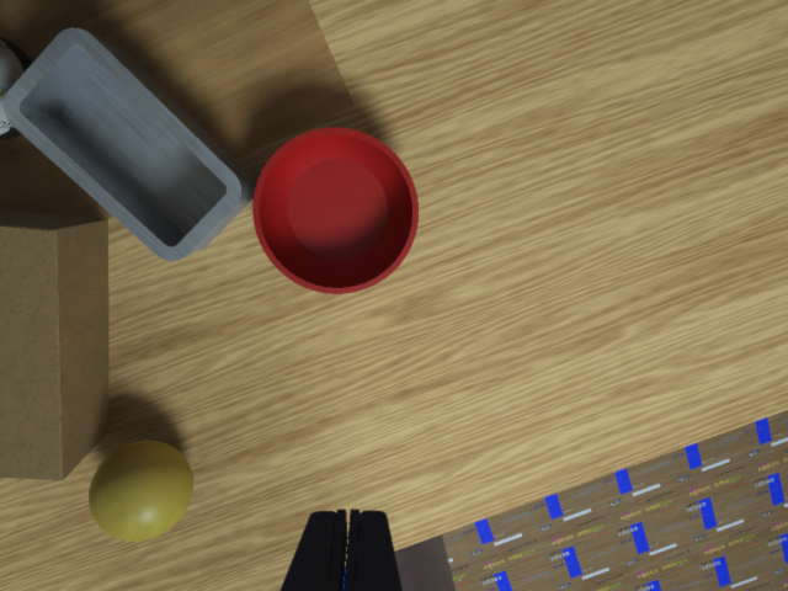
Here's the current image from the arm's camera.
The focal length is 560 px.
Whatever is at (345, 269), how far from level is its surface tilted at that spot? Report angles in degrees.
approximately 51 degrees
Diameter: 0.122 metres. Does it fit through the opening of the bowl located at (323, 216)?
no
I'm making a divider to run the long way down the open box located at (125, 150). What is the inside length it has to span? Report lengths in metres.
approximately 0.096 metres
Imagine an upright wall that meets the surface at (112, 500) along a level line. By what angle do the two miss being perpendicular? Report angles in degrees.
approximately 24 degrees
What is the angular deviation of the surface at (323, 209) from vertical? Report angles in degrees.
approximately 90 degrees
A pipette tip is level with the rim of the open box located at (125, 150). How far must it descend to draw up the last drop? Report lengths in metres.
approximately 0.036 metres
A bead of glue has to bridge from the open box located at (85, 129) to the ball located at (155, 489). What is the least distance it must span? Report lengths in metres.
approximately 0.114 metres
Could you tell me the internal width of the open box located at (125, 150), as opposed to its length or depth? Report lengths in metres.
approximately 0.044 metres
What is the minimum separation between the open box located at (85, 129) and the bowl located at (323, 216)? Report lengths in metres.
approximately 0.005 metres
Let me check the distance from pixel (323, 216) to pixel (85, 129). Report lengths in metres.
approximately 0.136 metres
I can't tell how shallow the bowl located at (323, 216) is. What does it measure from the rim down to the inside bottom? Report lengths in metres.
approximately 0.027 metres
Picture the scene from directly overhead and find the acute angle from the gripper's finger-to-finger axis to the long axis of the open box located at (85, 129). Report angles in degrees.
approximately 46 degrees
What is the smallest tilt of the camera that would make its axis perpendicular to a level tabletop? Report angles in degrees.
approximately 13 degrees
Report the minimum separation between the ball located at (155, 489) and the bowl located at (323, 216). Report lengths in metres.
approximately 0.129 metres
